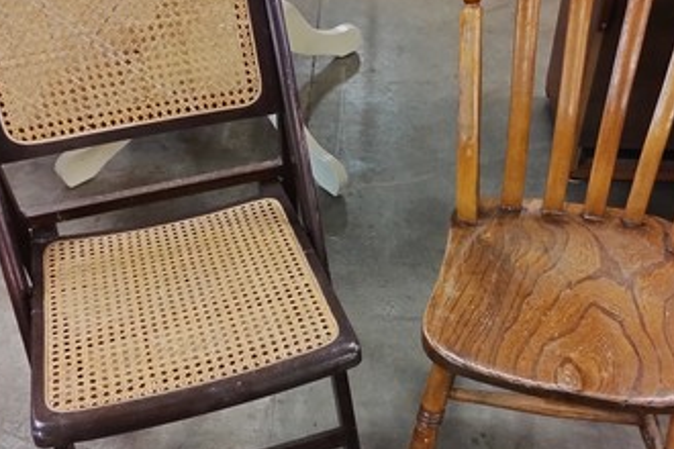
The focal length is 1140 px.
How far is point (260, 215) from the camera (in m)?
1.670
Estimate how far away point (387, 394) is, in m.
1.961
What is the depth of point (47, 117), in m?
1.542
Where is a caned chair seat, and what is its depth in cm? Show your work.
Location: (174, 309)
Opposite edges: (39, 350), (313, 272)
Apparent size = sqrt((313 - 39)^2 + (350 - 272)^2) = 285 px
True size: about 38.0 cm
Depth = focal length * true size / apparent size = 1140 * 38.0 / 285 = 152.0 cm
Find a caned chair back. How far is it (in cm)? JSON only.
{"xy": [107, 21], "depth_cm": 152.4}
